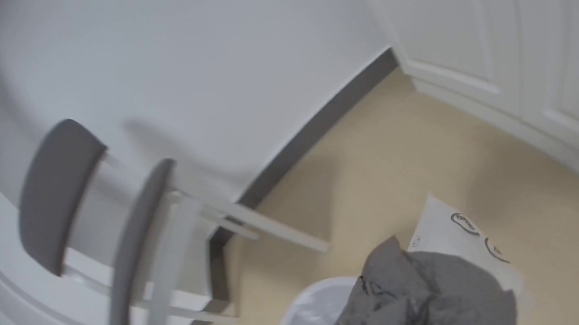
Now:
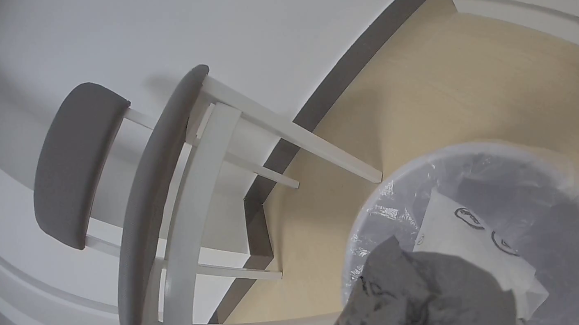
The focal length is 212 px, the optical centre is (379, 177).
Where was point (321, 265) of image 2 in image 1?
[273, 317]
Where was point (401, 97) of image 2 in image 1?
[354, 171]
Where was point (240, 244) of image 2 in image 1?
[202, 287]
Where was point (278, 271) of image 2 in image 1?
[235, 316]
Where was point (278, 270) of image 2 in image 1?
[235, 315]
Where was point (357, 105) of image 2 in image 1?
[316, 170]
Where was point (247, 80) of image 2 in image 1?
[217, 137]
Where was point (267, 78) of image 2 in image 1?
[236, 137]
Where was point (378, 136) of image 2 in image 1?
[331, 206]
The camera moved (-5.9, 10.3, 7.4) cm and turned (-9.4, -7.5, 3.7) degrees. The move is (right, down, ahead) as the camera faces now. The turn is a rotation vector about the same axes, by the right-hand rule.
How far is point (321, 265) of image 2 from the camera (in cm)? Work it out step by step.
In image 1: (273, 317)
Lens distortion: too large to triangulate
Depth ≈ 56.1 cm
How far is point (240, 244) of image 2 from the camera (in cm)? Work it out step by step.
In image 1: (202, 287)
Lens distortion: too large to triangulate
Depth ≈ 65.1 cm
